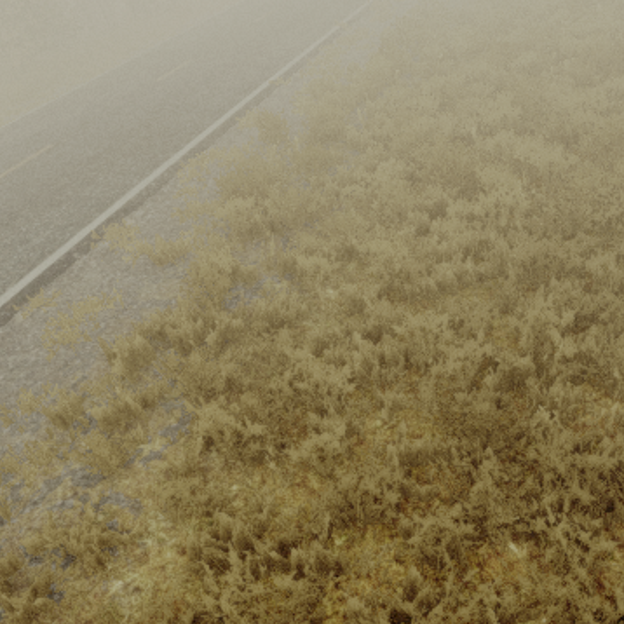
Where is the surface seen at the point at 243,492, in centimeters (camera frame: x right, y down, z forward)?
(-57, 149, 457)

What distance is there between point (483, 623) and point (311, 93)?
10.7 m

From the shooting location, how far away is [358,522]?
3792 millimetres

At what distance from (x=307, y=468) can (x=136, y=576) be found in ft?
4.97

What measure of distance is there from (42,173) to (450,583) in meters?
10.5

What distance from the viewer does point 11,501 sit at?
4752 mm

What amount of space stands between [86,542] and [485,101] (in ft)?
27.8

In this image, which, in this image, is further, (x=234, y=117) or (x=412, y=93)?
(x=234, y=117)

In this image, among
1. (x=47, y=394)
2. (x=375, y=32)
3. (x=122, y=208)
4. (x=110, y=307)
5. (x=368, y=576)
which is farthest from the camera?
(x=375, y=32)

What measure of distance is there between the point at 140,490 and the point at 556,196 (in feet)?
17.3

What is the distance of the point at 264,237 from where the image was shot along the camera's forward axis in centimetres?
748

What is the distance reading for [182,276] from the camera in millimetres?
7169

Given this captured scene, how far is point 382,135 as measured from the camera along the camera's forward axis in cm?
892

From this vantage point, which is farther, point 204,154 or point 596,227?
point 204,154

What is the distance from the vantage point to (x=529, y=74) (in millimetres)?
10798

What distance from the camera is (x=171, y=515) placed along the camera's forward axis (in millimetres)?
4321

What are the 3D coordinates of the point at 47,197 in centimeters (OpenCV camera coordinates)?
(-457, -197, 972)

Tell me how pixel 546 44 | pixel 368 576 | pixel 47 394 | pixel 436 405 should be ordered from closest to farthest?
pixel 368 576
pixel 436 405
pixel 47 394
pixel 546 44

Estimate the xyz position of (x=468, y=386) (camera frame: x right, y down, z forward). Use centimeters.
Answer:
(136, 65, 484)

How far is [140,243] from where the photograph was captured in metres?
7.85

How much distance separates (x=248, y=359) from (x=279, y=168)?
11.7ft

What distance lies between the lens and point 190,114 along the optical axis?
39.7ft

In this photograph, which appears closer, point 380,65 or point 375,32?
point 380,65
